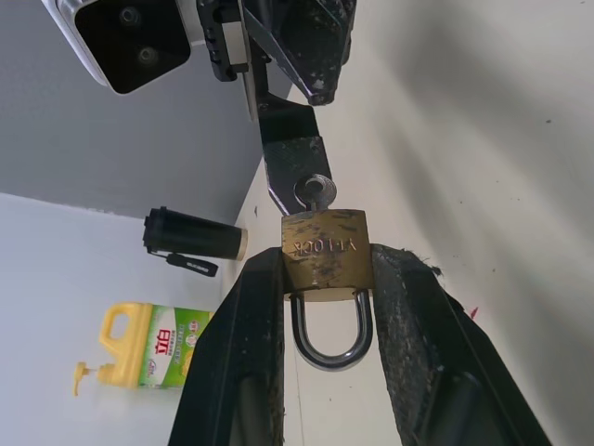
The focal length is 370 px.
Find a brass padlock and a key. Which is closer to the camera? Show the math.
Brass padlock: pixel (325, 253), depth ≈ 9.4 cm
Key: pixel (316, 194), depth ≈ 12.0 cm
Depths: 9.4 < 12.0
Answer: brass padlock
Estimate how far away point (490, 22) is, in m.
0.195
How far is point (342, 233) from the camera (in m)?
0.095
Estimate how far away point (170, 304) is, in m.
0.658
